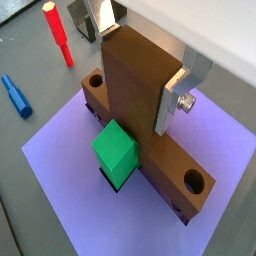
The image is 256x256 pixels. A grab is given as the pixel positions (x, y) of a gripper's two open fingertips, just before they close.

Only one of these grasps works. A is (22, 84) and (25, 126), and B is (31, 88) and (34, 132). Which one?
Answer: A

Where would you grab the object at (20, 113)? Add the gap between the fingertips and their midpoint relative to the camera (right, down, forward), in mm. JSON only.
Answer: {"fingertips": [[11, 113], [31, 95]], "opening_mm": 44, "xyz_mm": [-208, -38, 314]}

